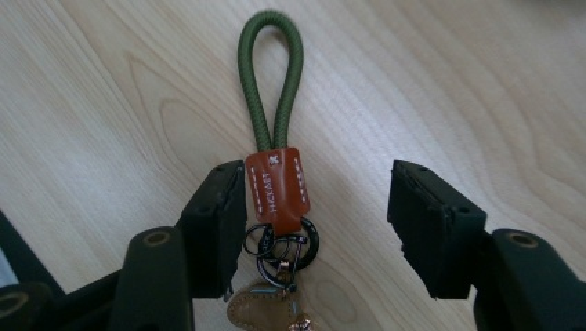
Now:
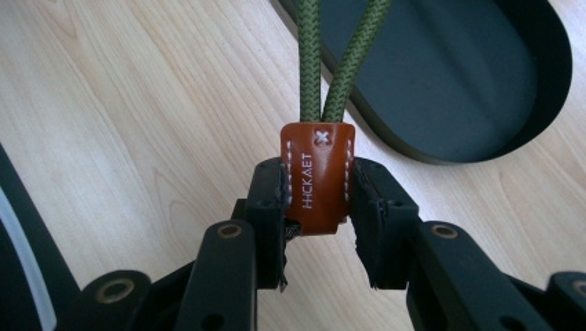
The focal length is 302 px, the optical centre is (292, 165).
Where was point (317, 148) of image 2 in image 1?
moved
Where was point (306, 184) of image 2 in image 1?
moved
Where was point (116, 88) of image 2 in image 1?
out of view
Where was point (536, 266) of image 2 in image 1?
out of view
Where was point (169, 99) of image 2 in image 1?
out of view
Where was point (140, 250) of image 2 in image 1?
[122, 183]
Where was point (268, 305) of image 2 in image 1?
[337, 244]
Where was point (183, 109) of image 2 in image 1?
out of view
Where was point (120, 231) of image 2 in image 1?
[87, 157]
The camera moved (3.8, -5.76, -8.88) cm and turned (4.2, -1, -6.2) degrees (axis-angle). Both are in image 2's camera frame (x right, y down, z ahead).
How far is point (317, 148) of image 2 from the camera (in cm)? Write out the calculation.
Match in image 1: it moved, so can't triangulate
Depth ≈ 9.5 cm
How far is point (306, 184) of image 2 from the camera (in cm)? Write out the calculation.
Match in image 1: it moved, so can't triangulate
Depth ≈ 9.7 cm
